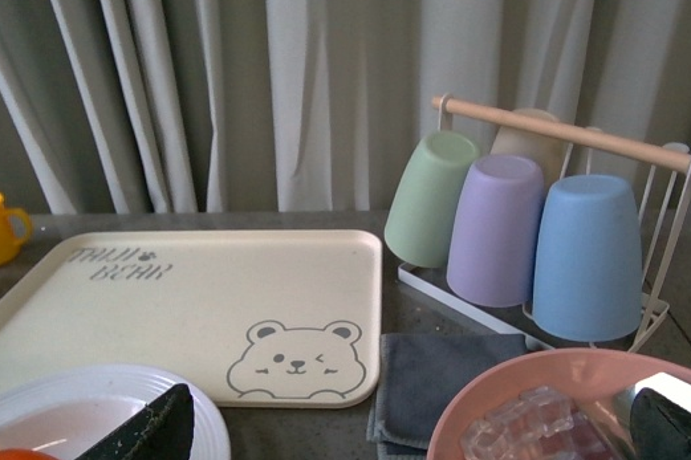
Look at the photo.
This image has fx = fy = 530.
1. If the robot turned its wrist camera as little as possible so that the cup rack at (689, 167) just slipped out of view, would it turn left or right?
left
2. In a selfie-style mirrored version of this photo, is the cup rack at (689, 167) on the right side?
no
